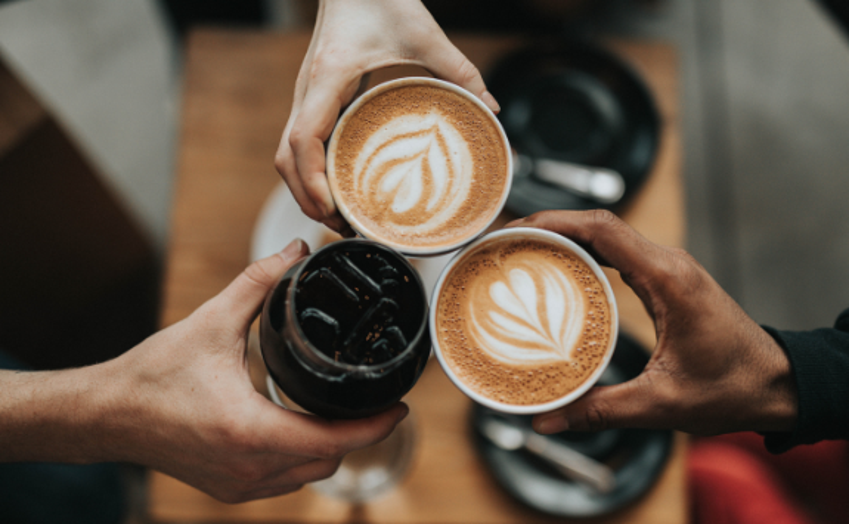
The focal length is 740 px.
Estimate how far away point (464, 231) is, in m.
0.408
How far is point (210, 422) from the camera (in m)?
0.373
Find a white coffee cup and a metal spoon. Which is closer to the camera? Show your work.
White coffee cup: at (570, 393), depth: about 39.3 cm
Metal spoon: at (550, 453), depth: about 53.5 cm
Depths: 39.3 < 53.5
Closer to the camera: white coffee cup
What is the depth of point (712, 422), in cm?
41.1
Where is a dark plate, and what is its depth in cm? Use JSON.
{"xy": [601, 446], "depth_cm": 54.0}
